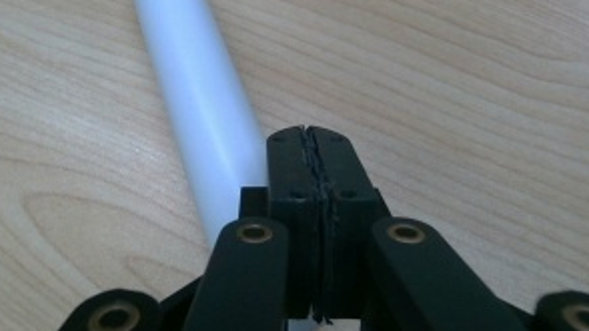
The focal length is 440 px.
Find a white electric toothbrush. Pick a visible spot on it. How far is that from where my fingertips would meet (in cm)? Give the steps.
Where the fingertips would meet: pixel (302, 159), depth ≈ 11.2 cm
White electric toothbrush: pixel (195, 83), depth ≈ 13.7 cm
Forward = object depth - fingertip depth = 13.7 - 11.2 = 2.5 cm
Right of the fingertips ≈ -3.1 cm
Down from the fingertips ≈ -2.2 cm
Straight-line distance = √(forward² + right² + down²) = √(2.5² + (-3.1)² + (-2.2)²) = 4.5 cm
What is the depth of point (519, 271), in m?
0.123
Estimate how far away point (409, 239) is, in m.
0.070
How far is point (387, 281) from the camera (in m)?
0.064
